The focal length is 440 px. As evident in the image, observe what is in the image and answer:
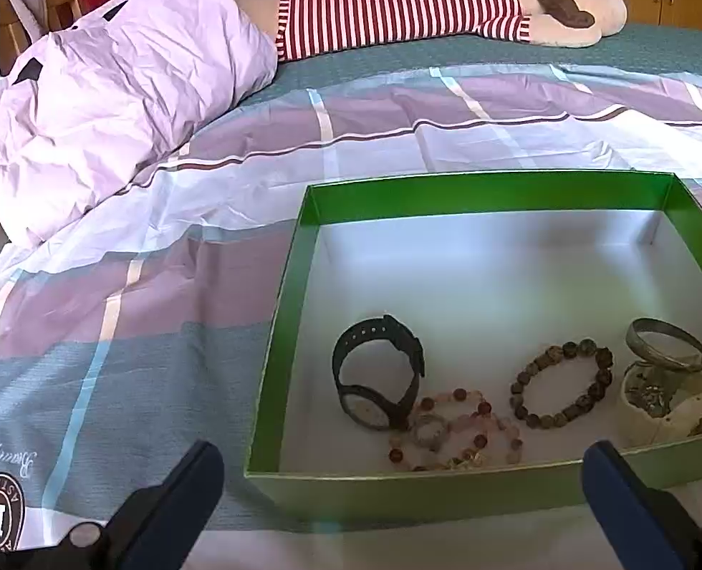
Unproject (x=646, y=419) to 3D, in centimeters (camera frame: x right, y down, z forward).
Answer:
(14.6, 6.6, 17.5)

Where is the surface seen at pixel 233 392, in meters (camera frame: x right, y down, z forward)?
(-0.077, 0.069, 0.274)

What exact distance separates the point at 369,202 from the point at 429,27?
2.341 feet

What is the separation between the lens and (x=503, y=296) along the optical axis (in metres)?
0.289

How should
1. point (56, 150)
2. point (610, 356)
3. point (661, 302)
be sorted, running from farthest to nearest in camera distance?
point (56, 150)
point (661, 302)
point (610, 356)

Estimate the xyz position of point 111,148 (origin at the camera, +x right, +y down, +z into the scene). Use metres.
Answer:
(-0.320, -0.183, 0.503)

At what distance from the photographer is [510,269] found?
306mm

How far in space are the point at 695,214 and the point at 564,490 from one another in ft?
0.686

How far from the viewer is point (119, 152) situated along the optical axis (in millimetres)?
509

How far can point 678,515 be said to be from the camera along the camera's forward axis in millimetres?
58

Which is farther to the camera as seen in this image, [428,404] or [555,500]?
[428,404]

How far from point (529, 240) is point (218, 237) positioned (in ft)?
0.893

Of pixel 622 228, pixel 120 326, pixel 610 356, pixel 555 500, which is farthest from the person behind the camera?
pixel 120 326

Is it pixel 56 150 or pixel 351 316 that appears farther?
pixel 56 150

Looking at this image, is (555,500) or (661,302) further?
(661,302)

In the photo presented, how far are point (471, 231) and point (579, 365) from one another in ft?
0.403

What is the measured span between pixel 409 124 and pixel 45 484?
0.519 m

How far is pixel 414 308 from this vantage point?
29.5cm

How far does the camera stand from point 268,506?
213mm

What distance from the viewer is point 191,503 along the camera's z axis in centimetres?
8.3

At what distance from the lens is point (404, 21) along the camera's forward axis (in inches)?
31.20

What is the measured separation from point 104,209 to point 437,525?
1.724ft

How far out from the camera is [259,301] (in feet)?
1.084
